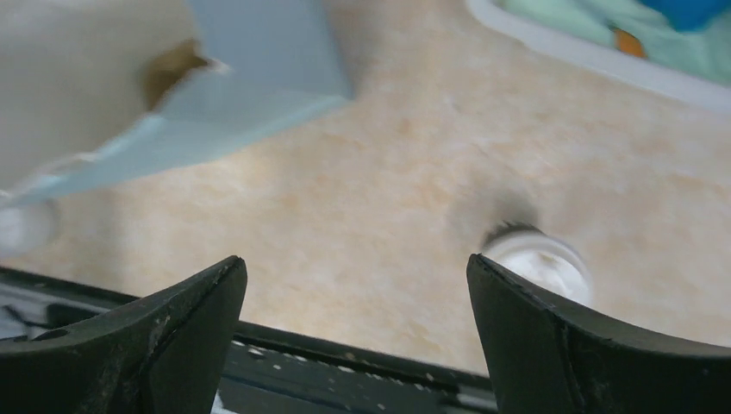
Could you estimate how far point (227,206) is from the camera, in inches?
Close to 18.6 in.
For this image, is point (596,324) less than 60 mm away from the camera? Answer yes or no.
No
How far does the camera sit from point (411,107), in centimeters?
It's about 39.4 cm away.
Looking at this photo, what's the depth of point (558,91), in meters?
Maybe 0.360 m.
